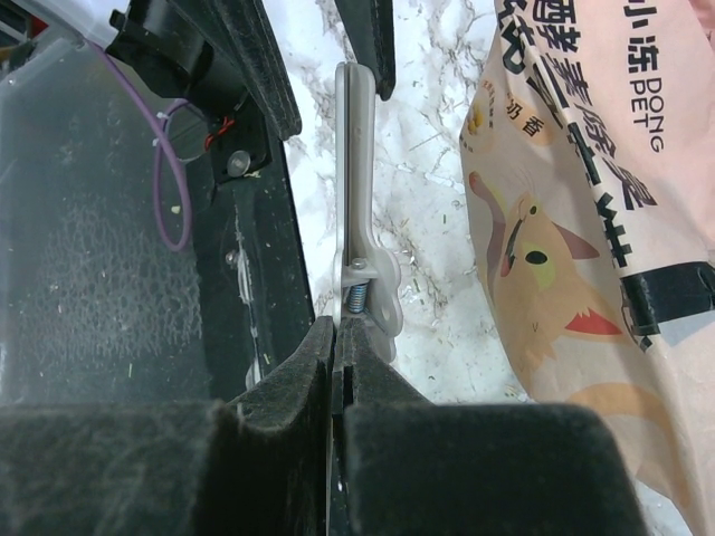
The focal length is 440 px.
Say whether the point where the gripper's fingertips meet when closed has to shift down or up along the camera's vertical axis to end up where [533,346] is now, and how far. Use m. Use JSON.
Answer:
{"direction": "down", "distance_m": 0.021}

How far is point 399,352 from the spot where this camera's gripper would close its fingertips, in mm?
213

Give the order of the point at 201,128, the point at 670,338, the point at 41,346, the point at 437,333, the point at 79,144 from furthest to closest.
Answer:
the point at 79,144
the point at 41,346
the point at 201,128
the point at 437,333
the point at 670,338

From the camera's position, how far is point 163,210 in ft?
1.650

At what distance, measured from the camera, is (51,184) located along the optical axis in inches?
24.34

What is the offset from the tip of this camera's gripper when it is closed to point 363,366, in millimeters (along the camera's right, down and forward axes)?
(8, 3, -51)

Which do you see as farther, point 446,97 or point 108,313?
point 108,313

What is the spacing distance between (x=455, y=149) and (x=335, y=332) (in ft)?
0.919

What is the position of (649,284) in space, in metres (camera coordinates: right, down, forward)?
(0.099, 0.005, 0.149)

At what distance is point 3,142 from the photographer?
70.2 centimetres

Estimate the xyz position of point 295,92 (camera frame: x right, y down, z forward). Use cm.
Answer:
(-6.7, -18.5, 45.6)

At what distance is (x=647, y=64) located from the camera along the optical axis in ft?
0.618

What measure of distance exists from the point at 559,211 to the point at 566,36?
0.244 ft

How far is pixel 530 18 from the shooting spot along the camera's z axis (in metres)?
0.179

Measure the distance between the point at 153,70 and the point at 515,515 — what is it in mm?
448

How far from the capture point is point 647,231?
0.499 ft

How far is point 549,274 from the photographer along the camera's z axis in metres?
0.214

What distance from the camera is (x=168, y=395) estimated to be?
1.467ft

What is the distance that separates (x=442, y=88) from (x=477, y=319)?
0.666 ft

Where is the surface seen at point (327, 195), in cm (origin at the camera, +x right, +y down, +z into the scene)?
(-3.0, -6.9, 41.2)

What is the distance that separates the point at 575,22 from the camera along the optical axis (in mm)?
186

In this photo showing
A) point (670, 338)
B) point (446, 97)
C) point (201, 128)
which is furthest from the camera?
point (201, 128)

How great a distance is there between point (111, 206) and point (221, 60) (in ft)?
0.811

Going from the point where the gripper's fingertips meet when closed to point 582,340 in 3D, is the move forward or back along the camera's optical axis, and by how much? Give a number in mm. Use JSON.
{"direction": "forward", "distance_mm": 52}

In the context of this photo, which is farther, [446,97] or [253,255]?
[253,255]

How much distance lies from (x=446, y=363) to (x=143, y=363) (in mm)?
330

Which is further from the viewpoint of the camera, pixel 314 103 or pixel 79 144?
pixel 79 144
